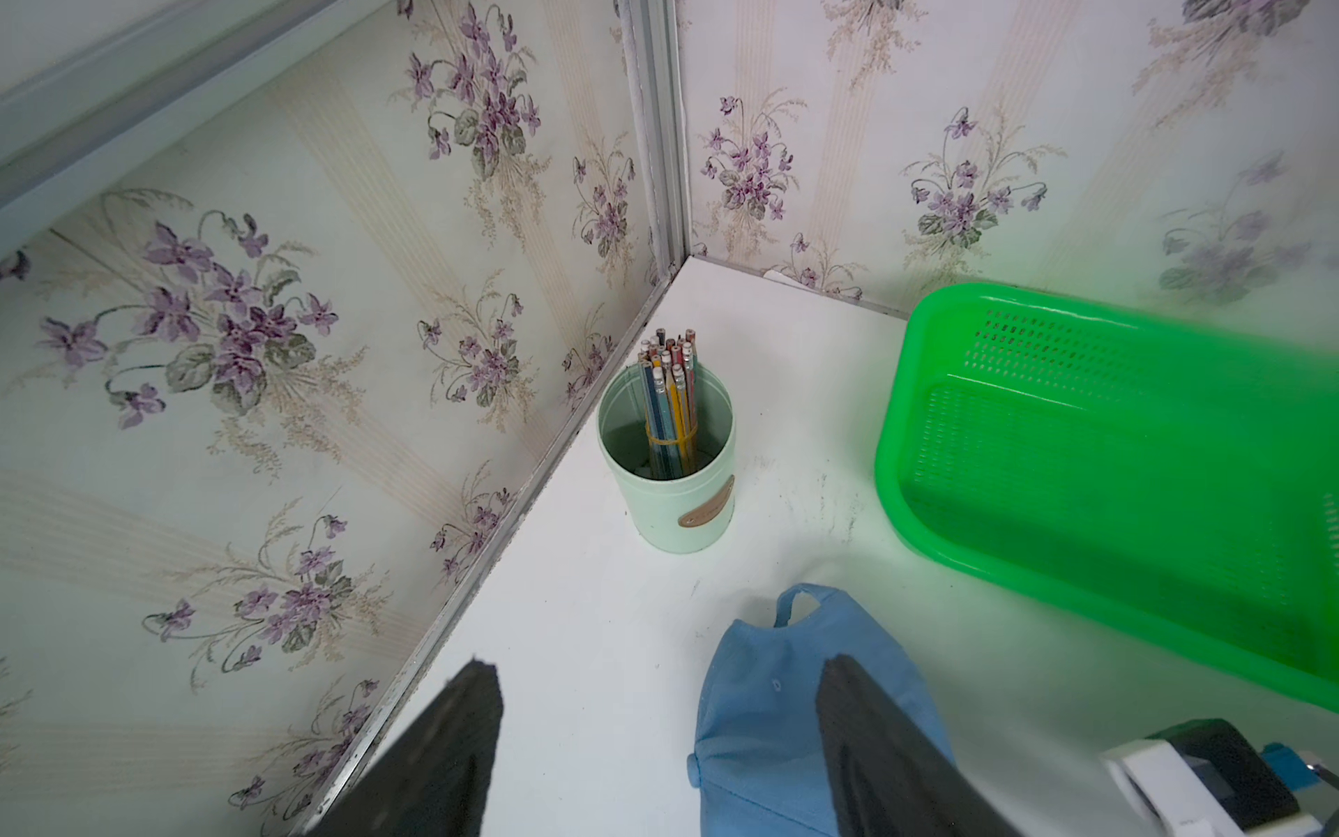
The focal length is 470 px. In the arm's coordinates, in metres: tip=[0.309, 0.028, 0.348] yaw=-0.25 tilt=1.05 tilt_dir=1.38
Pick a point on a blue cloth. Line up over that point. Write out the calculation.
Blue cloth: at (755, 762)
Going straight down, the gripper lands at: (702, 720)
Gap right in the picture: about 0.035 m
Gap up in the picture: about -0.023 m
Picture right, in the arm's axes = (cos(yaw), sin(yaw)) = (cos(-0.25), sin(-0.25)) = (0.969, -0.247)
Picture up, in the arm's axes = (-sin(yaw), cos(yaw)) = (0.247, 0.969)
Move = gap right * picture right + gap up * picture up = 0.035 * (0.969, -0.247) + (-0.023) * (0.247, 0.969) = (0.028, -0.031) m
Target = tip + move = (0.309, 0.028) + (0.028, -0.031) = (0.337, -0.003) m
Length of the move = sqrt(0.028^2 + (-0.031)^2) = 0.042 m
Lined up already (within 0.02 m)? 0.042 >= 0.02, so no
